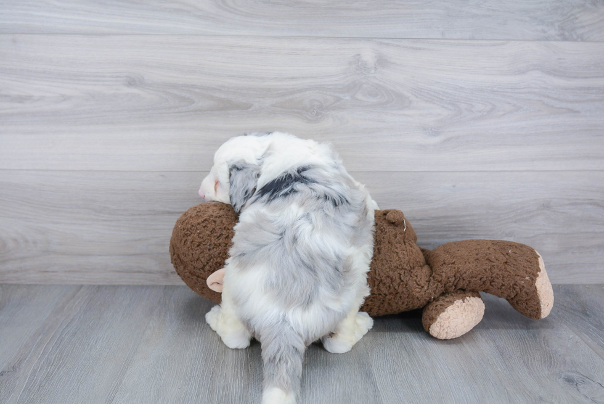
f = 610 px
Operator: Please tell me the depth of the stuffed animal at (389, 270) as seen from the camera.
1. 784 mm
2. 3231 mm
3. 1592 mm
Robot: 1
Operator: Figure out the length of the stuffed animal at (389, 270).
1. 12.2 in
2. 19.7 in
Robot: 2
